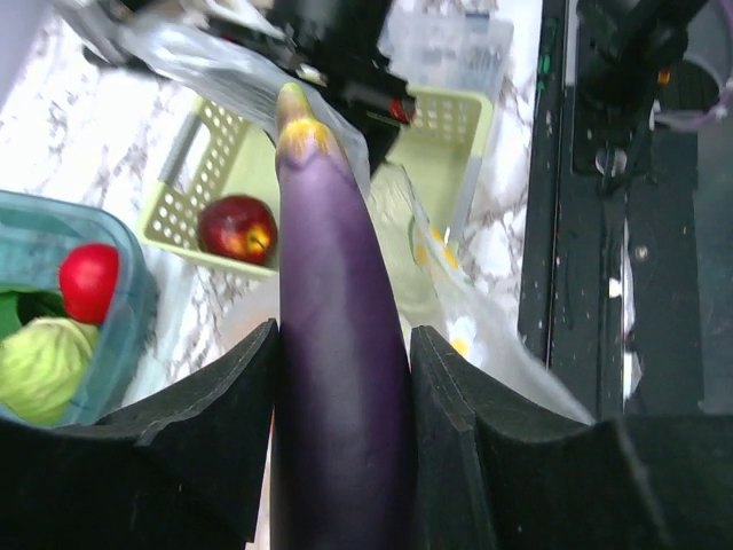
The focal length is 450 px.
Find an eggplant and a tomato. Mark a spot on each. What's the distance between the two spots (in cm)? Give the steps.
Eggplant: at (345, 446), depth: about 11.5 cm
Tomato: at (87, 274), depth: about 42.0 cm
Difference across the image: about 26.5 cm
Depth difference = 42.0 - 11.5 = 30.5 cm
Distance = sqrt(difference across the image^2 + depth difference^2) = sqrt(26.5^2 + 30.5^2) = 40.4 cm
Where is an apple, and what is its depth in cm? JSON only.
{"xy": [237, 228], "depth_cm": 41.3}
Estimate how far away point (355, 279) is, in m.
0.137
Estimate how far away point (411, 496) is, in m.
0.117
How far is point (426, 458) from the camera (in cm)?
11.3
